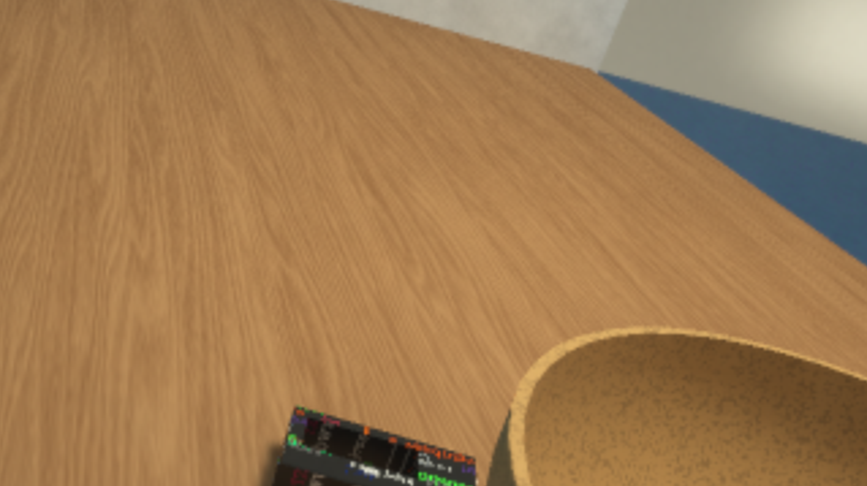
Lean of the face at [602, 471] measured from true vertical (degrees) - 28 deg
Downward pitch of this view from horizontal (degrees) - 21 deg
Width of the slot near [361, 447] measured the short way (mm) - 17 mm
